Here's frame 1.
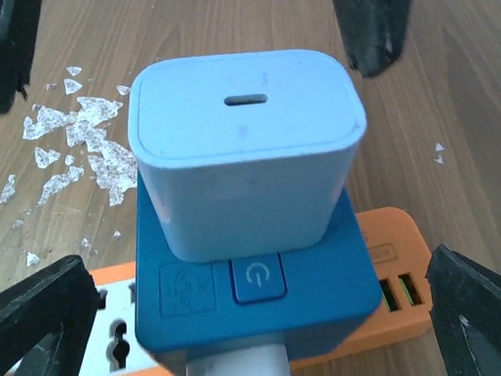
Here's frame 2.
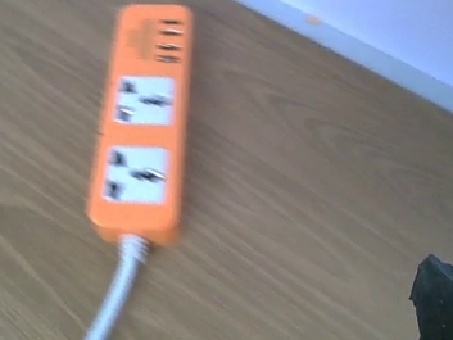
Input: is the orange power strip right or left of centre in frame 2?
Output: left
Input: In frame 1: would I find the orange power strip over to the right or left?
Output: right
